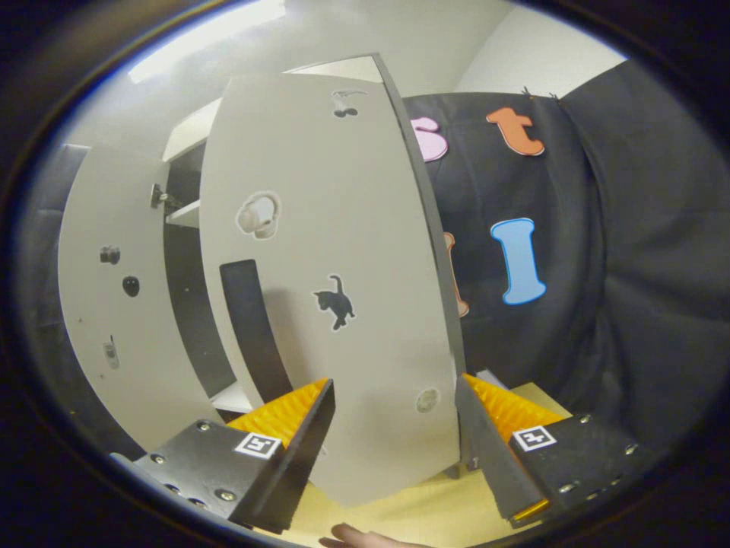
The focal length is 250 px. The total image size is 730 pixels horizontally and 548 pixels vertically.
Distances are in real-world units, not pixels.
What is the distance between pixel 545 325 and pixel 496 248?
38.5cm

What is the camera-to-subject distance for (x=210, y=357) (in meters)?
0.447

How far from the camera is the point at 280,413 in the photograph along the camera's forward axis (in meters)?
0.095

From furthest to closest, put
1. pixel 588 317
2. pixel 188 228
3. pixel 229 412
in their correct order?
1. pixel 588 317
2. pixel 188 228
3. pixel 229 412

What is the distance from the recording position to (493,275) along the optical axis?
0.726 metres

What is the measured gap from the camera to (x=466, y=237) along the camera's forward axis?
73.5 centimetres

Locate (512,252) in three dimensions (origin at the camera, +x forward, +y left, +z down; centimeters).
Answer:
(70.1, -49.2, -8.6)

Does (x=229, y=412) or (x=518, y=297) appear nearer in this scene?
(x=229, y=412)

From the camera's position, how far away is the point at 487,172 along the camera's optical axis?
69.1 centimetres

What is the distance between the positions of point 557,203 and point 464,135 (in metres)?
0.438

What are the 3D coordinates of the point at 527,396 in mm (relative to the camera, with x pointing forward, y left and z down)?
(617, -566, 497)

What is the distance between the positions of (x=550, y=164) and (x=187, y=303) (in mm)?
1220

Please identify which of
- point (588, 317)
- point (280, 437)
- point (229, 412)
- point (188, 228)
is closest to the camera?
point (280, 437)

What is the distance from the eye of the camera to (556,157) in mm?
609

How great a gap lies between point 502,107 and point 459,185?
48.8cm

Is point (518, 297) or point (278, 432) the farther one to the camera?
point (518, 297)

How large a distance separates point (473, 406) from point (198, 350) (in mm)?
538

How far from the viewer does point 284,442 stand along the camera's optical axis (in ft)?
0.235

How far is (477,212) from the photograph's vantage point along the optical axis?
71.7 cm

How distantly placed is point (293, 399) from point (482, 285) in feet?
2.497

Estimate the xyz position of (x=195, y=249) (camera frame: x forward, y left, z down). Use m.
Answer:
(0.489, 0.418, -0.070)

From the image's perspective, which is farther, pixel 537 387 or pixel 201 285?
pixel 537 387

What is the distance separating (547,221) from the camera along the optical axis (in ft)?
2.151
